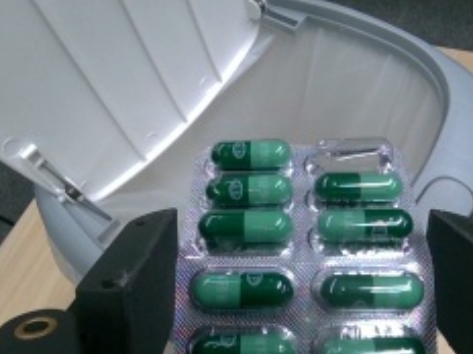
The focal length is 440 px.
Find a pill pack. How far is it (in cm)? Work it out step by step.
Position in the image: (306, 328)
Edge pixels: (176, 297), (433, 297)
Size in the image = 433 − 176 = 257 px
True size ≈ 5.0 cm
Distance from the camera = focal length × true size ÷ size in the image = 440 × 5.0 ÷ 257 = 8.6 cm
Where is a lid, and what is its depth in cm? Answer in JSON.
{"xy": [72, 62], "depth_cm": 18.2}
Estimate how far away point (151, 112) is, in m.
0.228
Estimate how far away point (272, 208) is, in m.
0.095
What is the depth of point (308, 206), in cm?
9.6
